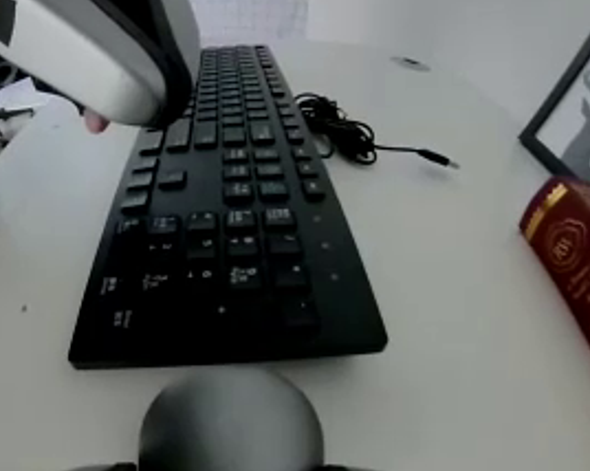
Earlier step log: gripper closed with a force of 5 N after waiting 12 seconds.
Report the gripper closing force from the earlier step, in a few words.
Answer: 5 N
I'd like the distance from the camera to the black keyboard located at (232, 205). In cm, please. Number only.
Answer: 17.4
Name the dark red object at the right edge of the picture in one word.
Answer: Book
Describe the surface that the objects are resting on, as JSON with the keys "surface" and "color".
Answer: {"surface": "table", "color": "white"}
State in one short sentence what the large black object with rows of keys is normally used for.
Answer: It is used for typing text and commands into a computer.
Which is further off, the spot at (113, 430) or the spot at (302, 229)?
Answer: spot at (302, 229)
